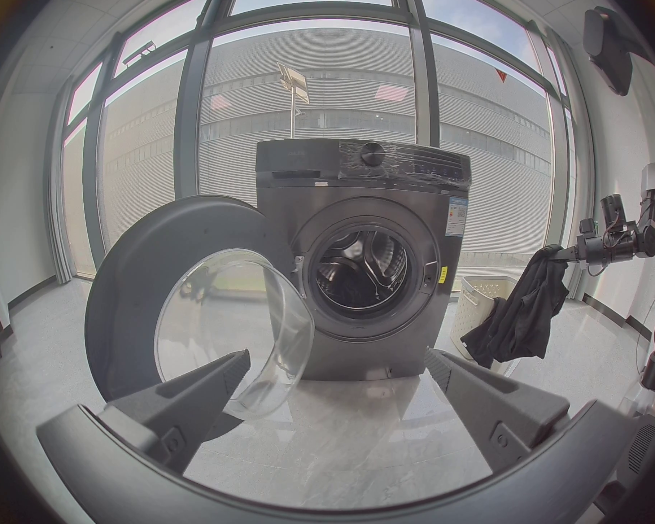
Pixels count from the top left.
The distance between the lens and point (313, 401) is 59.8 cm.
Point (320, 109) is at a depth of 90.4 cm.
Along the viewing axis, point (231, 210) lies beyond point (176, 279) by 7.2 cm.
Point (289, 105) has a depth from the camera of 90.5 cm.
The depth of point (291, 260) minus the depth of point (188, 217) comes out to 24.9 cm.
